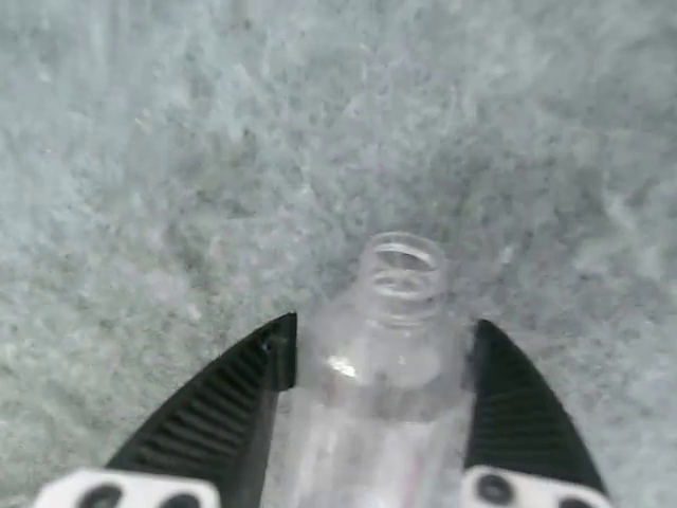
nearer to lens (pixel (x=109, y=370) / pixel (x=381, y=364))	Pixel (x=381, y=364)
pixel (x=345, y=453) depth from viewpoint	13.1 cm
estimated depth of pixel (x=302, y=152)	11.4 cm
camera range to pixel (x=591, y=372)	13.0 cm
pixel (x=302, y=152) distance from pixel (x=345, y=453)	8.1 cm
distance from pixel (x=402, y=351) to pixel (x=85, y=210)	9.0 cm
